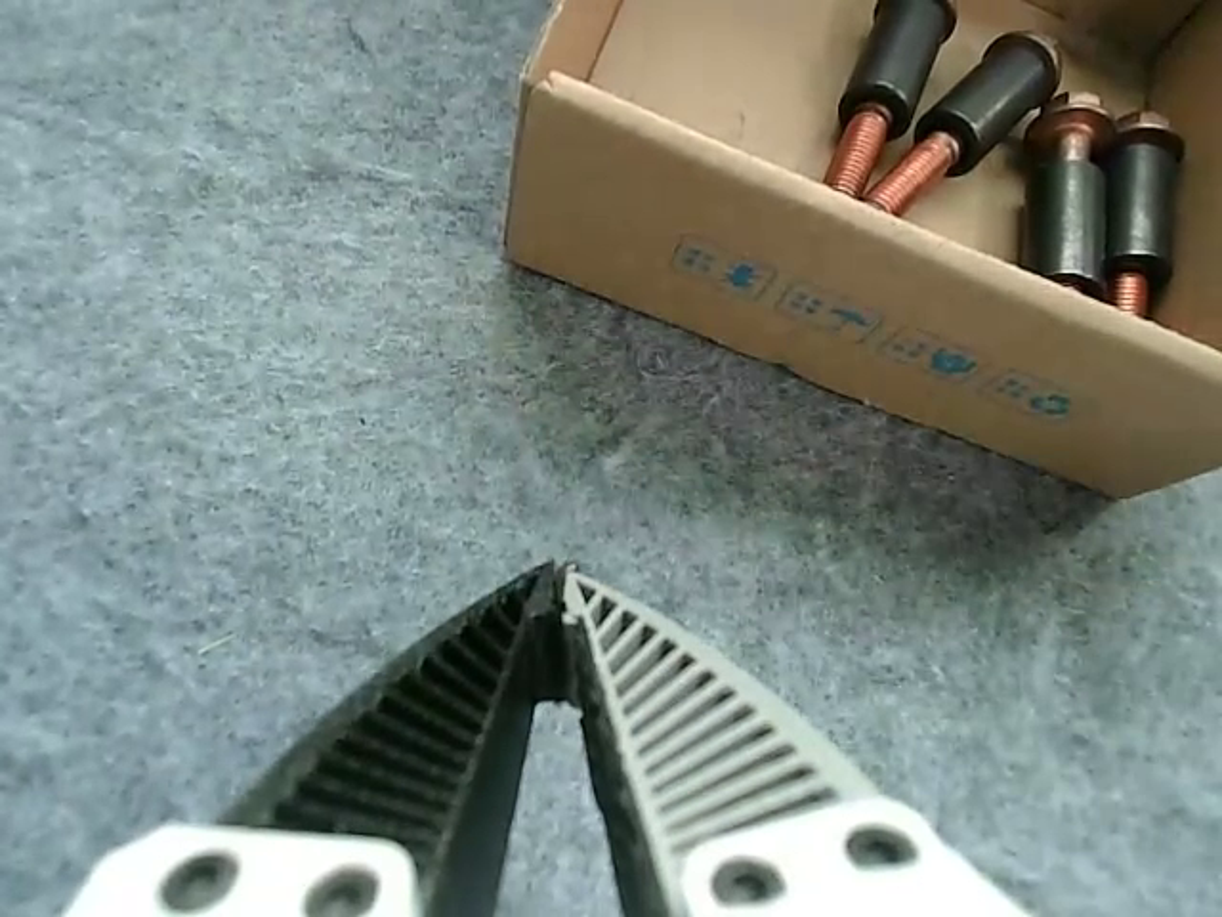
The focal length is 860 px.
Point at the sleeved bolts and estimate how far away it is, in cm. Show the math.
Position in the image: (957, 119)
Endpoints: (939, 102), (989, 152)
Span in the image = √((989 − 939)² + (152 − 102)²) = 71 px
Physical span ≈ 1.7 cm
Distance from the camera = focal length × physical span / span in the image = 860 × 1.7 / 71 = 20.6 cm
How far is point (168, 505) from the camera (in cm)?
15.6
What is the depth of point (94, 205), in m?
0.174
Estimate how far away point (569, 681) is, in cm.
11.9
